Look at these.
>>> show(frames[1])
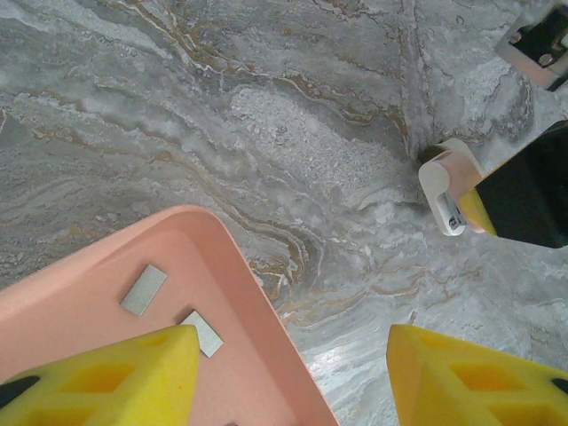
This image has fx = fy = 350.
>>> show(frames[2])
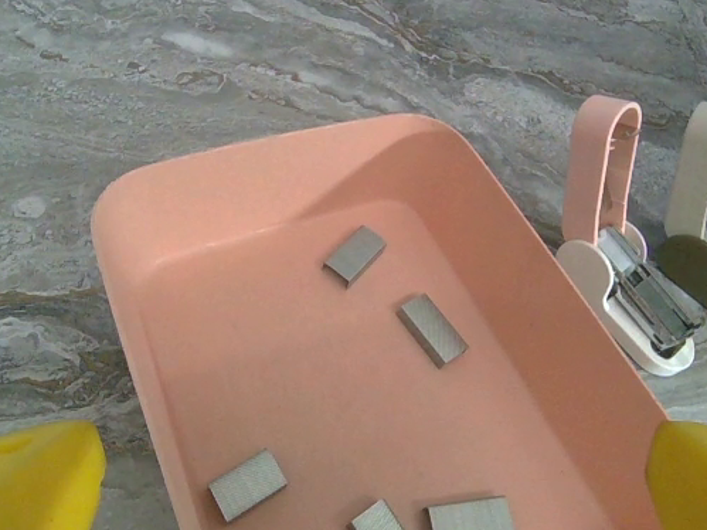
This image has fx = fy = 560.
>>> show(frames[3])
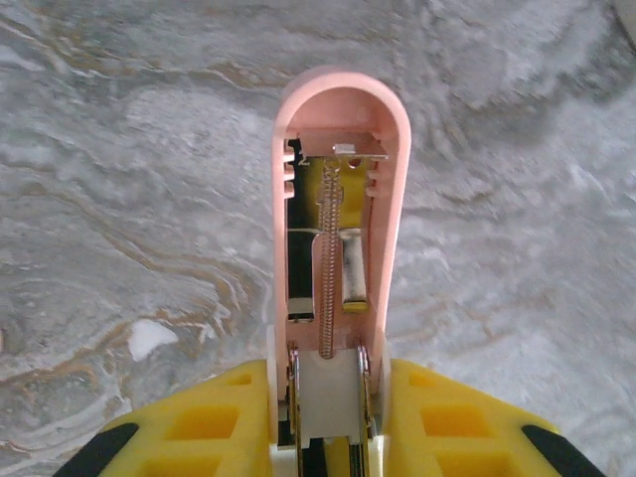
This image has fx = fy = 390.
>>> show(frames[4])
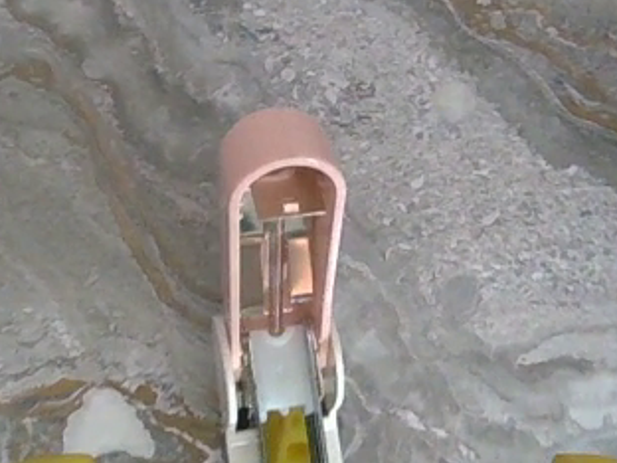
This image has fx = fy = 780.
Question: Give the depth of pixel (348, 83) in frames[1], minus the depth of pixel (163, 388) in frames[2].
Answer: 11.2 centimeters

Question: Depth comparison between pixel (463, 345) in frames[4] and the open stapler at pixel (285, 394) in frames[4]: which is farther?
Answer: pixel (463, 345) in frames[4]

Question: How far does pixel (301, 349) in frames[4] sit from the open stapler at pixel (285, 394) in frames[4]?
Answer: roughly 1.1 centimeters

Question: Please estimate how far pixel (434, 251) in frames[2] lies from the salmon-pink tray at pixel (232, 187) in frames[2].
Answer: roughly 8.5 centimeters

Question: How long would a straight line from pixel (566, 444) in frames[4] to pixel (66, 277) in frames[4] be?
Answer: roughly 13.9 centimeters

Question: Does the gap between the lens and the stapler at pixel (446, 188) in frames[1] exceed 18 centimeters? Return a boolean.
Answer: true

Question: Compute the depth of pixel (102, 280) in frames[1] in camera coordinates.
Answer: roughly 18.1 centimeters

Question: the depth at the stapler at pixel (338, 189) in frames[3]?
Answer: roughly 7.0 centimeters

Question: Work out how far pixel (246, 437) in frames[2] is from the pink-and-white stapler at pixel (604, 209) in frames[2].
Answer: roughly 16.0 centimeters

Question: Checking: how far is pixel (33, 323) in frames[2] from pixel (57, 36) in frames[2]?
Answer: roughly 14.4 centimeters

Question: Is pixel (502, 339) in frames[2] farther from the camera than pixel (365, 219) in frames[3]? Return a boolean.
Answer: true

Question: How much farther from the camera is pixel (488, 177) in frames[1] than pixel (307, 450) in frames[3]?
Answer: 12.6 centimeters

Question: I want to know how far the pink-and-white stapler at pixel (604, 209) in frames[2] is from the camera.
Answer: roughly 21.9 centimeters

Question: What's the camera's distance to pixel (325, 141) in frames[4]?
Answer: roughly 14.5 centimeters

